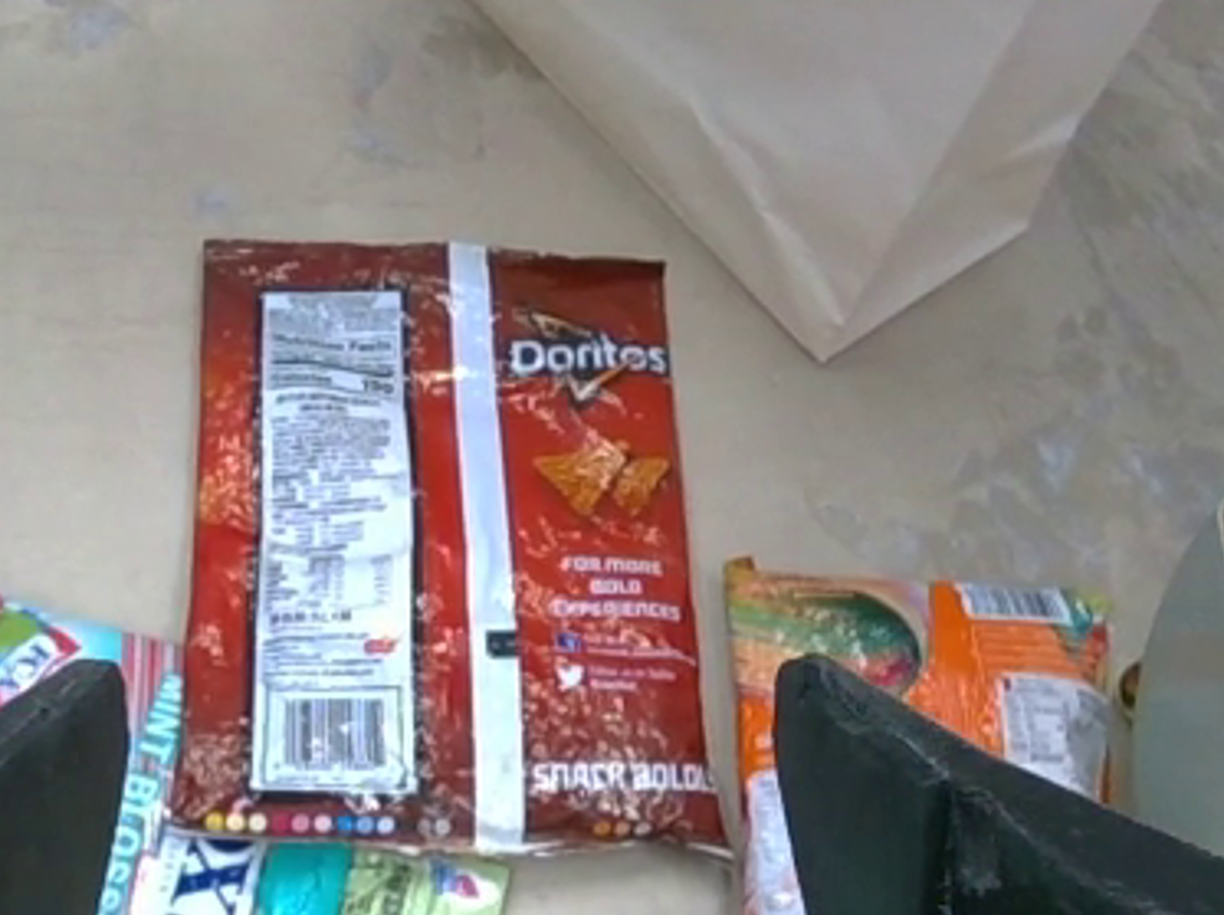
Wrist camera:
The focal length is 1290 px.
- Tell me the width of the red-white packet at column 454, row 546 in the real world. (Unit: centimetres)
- 17.0 cm
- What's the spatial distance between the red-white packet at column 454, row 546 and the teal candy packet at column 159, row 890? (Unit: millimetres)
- 146 mm
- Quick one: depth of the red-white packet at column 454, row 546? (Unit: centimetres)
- 43.8 cm
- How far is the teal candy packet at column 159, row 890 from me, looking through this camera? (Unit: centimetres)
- 38.1 cm
